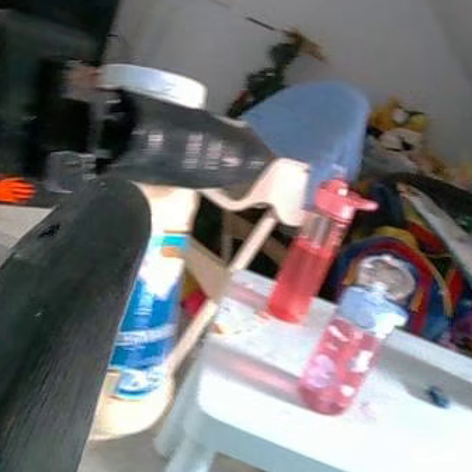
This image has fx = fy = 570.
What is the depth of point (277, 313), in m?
1.010
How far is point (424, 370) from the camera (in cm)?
104.0
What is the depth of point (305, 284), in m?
0.999
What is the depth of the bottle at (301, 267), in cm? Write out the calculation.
Actual span ≈ 25.4 cm
Endpoints: (273, 313), (351, 191)
Span in pixels = √((351 − 273)² + (313 − 191)²) = 145 px
Depth = focal length × actual span / span in pixels = 570 × 25.4 / 145 = 99.8 cm
